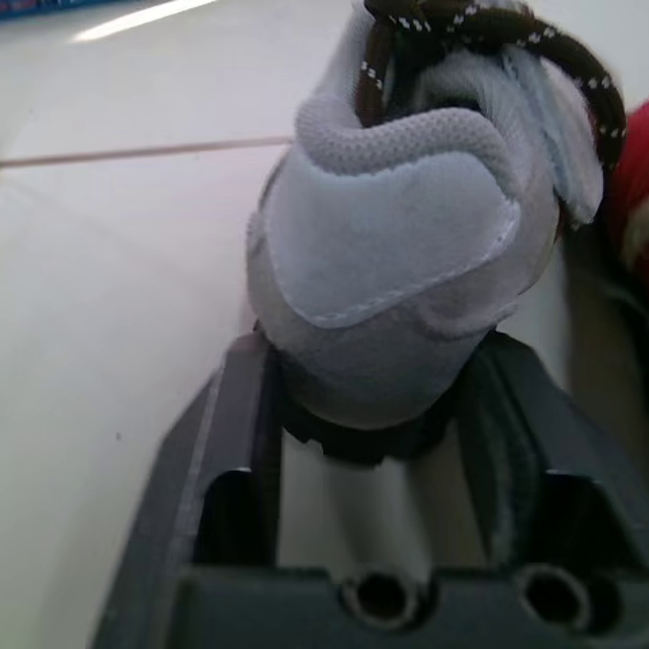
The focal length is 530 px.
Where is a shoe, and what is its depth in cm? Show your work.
Pixel: (402, 233)
Endpoints: (294, 143), (538, 278)
Size in the image = √((538 − 294)² + (278 − 143)²) = 279 px
True size ≈ 3.8 cm
Depth = focal length × true size ÷ size in the image = 530 × 3.8 ÷ 279 = 7.2 cm
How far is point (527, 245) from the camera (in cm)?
7.0
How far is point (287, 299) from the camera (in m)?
0.076
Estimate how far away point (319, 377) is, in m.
0.085
